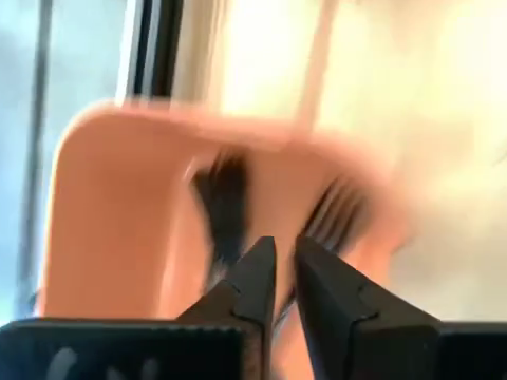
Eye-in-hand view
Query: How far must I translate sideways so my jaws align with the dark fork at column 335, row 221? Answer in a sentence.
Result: Measured left/right from the fingertips, the dark fork at column 335, row 221 sits 3.1 cm to the right.
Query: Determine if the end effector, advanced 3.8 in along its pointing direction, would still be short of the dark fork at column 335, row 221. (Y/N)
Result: N
